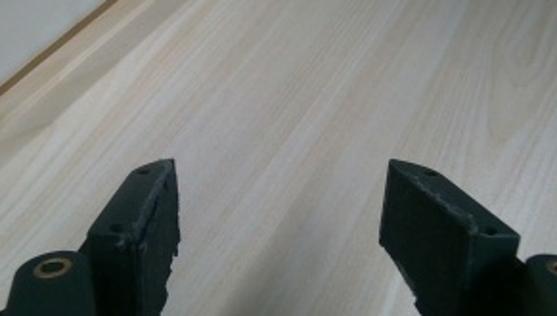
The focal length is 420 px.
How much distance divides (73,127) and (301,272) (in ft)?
0.372

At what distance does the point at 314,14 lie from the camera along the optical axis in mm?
220

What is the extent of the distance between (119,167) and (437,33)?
0.170m

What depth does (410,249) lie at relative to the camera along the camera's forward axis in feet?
0.297

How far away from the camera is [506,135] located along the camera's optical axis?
0.629 ft

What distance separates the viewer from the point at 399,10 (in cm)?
22.7

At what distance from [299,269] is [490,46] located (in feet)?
0.503

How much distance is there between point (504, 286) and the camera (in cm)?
7.3

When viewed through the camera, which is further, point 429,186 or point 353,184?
point 353,184

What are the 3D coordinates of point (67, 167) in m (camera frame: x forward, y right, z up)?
(0.164, -0.086, -0.004)

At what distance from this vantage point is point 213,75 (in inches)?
7.64

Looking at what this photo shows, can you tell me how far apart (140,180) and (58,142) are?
0.102 metres

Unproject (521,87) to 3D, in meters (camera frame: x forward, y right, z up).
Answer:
(0.207, 0.115, 0.034)

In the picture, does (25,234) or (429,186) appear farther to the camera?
(25,234)

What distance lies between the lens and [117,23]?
0.673ft

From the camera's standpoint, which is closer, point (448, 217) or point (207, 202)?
point (448, 217)

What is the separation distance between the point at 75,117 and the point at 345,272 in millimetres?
130

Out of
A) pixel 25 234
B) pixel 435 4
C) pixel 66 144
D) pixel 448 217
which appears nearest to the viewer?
pixel 448 217

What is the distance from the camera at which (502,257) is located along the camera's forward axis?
7.2 centimetres

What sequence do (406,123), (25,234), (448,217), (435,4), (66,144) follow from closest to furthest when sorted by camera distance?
(448,217) < (25,234) < (66,144) < (406,123) < (435,4)

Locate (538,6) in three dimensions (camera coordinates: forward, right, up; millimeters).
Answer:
(237, 140, 82)

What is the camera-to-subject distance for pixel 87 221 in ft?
0.503

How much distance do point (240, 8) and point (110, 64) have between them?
0.240 ft
